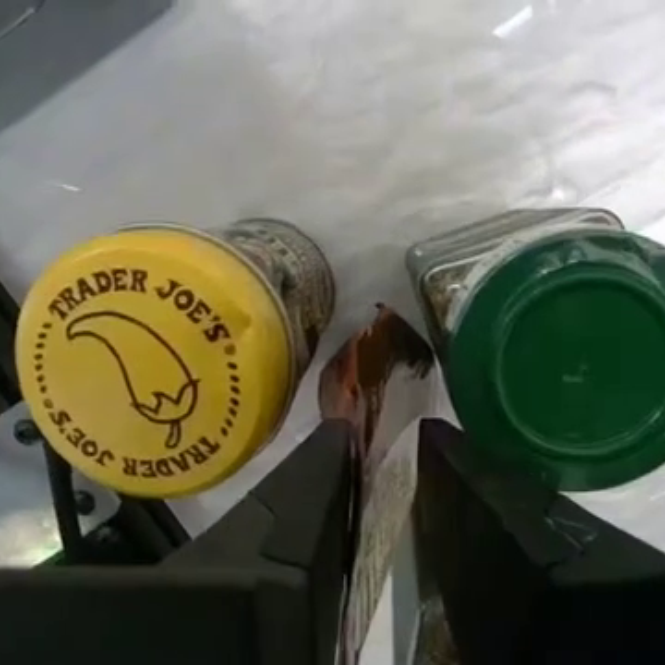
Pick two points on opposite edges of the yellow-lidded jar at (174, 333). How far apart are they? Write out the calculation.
Actual size ≈ 4.7 cm
Edges: (170, 226), (182, 494)
Size in pixels = √((182 - 170)² + (494 - 226)²) = 268 px
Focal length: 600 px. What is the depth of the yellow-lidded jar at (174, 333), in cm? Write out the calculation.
Distance = focal length · actual size / size in pixels = 600 · 4.7 / 268 = 10.5 cm
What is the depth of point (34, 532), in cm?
21.2
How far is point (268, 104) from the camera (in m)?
0.198
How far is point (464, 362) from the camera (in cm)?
10.1
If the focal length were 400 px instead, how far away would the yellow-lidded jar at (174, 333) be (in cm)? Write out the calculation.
Distance = focal length · actual size / size in pixels = 400 · 4.7 / 268 = 7.0 cm
